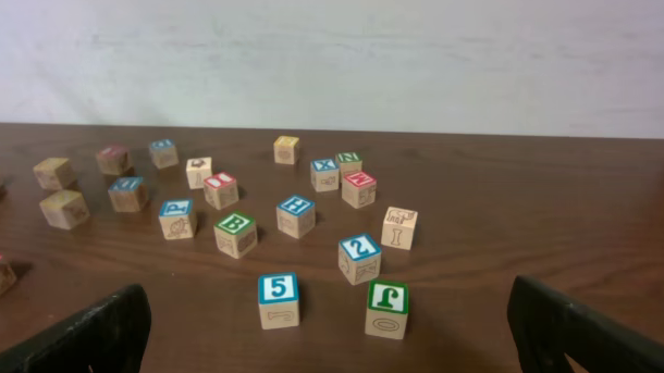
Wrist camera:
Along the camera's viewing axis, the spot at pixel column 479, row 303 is 30 cm out.
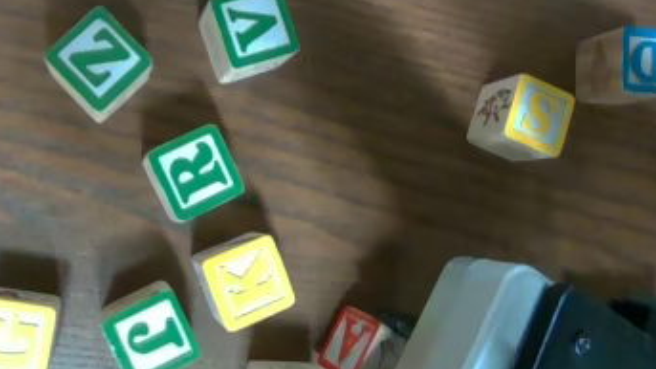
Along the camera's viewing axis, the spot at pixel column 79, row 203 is 25 cm out.
